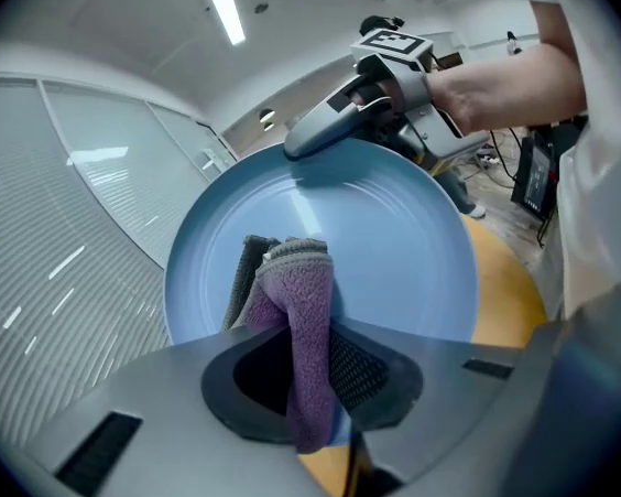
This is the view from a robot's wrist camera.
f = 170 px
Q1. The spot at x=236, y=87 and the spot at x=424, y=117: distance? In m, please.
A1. The spot at x=424, y=117 lies at a distance from the spot at x=236, y=87 of about 4.102 meters.

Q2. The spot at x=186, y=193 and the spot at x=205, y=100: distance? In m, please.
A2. The spot at x=205, y=100 lies at a distance from the spot at x=186, y=193 of about 3.065 meters.

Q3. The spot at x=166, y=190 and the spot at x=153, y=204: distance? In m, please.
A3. The spot at x=153, y=204 lies at a distance from the spot at x=166, y=190 of about 0.206 meters.

